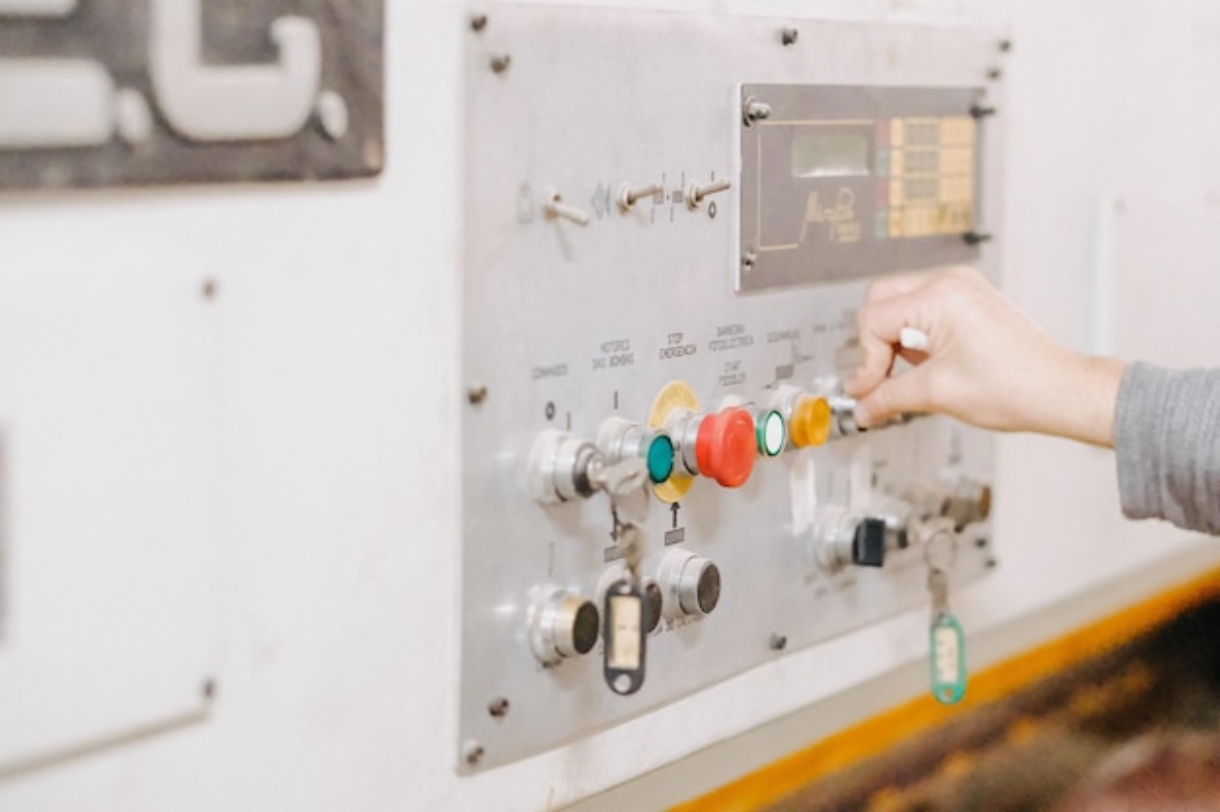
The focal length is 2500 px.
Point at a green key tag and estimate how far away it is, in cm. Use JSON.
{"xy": [948, 659], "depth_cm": 141.3}
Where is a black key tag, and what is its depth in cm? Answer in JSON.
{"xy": [624, 637], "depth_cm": 115.9}
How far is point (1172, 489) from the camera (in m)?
1.324
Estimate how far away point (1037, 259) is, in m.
1.503
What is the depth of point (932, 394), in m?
1.313
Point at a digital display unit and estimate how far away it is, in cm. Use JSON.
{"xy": [856, 182], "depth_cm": 132.3}
